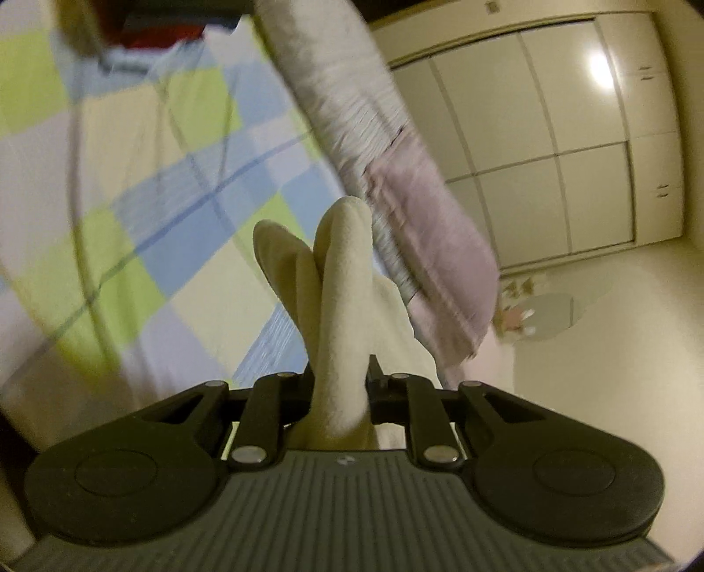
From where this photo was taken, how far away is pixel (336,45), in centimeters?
68.3
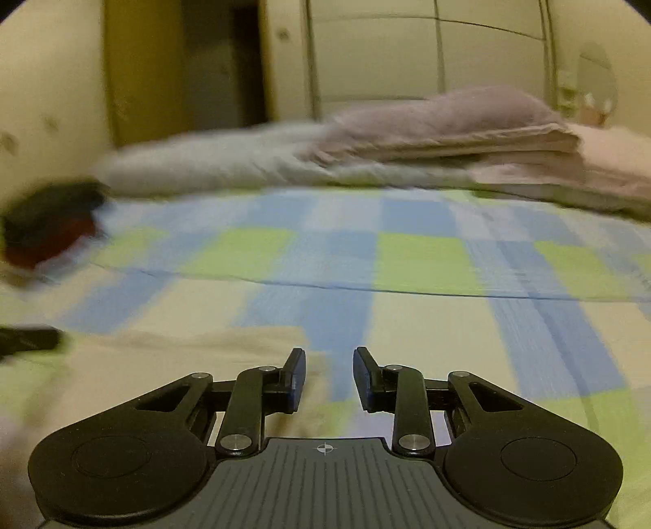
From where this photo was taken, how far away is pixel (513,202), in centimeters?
59.5
